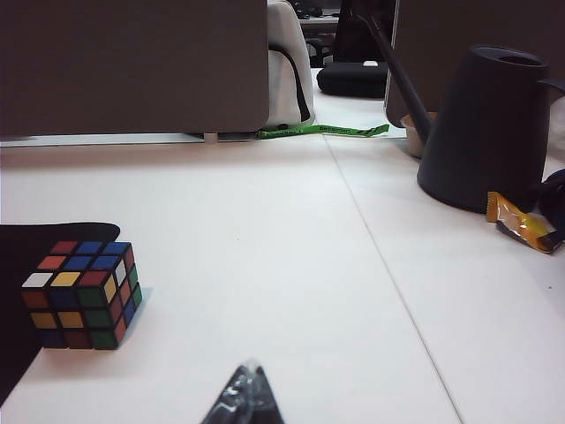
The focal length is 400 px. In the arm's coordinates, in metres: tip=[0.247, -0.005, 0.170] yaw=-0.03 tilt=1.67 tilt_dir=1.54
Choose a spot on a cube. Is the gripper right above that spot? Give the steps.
Cube: at (82, 296)
Going straight down, the gripper lands: below the image
Error right in the image ≈ -0.136 m
Error up in the image ≈ 0.148 m
Image right, in the arm's axes = (cos(yaw), sin(yaw)) = (cos(-0.03), sin(-0.03)) = (1.000, -0.030)
Image up, in the arm's axes = (-sin(yaw), cos(yaw)) = (0.030, 1.000)
Move = error right × image right + error up × image up = -0.136 × (1.000, -0.030) + 0.148 × (0.030, 1.000) = (-0.132, 0.152) m
Goal = tip + move = (0.247, -0.005) + (-0.132, 0.152) = (0.115, 0.147) m
Distance to move = √((-0.132)² + 0.152²) = 0.201 m
Lined up (within 0.02 m)? 0.201 ≥ 0.02, so no
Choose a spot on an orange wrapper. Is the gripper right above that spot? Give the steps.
Orange wrapper: at (523, 223)
Going straight down, the gripper lands: below the image
Error right in the image ≈ 0.253 m
Error up in the image ≈ 0.324 m
Image right, in the arm's axes = (cos(yaw), sin(yaw)) = (cos(-0.03), sin(-0.03)) = (1.000, -0.030)
Image up, in the arm's axes = (-sin(yaw), cos(yaw)) = (0.030, 1.000)
Move = error right × image right + error up × image up = 0.253 × (1.000, -0.030) + 0.324 × (0.030, 1.000) = (0.263, 0.316) m
Goal = tip + move = (0.247, -0.005) + (0.263, 0.316) = (0.510, 0.311) m
Distance to move = √(0.263² + 0.316²) = 0.411 m
Lined up (within 0.02 m)? 0.411 ≥ 0.02, so no
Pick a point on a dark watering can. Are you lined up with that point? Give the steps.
Dark watering can: at (490, 124)
Going straight down, the gripper lands: below the image
Error right in the image ≈ 0.225 m
Error up in the image ≈ 0.380 m
Image right, in the arm's axes = (cos(yaw), sin(yaw)) = (cos(-0.03), sin(-0.03)) = (1.000, -0.030)
Image up, in the arm's axes = (-sin(yaw), cos(yaw)) = (0.030, 1.000)
Move = error right × image right + error up × image up = 0.225 × (1.000, -0.030) + 0.380 × (0.030, 1.000) = (0.236, 0.373) m
Goal = tip + move = (0.247, -0.005) + (0.236, 0.373) = (0.483, 0.368) m
Distance to move = √(0.236² + 0.373²) = 0.441 m
Lined up (within 0.02 m)? 0.441 ≥ 0.02, so no
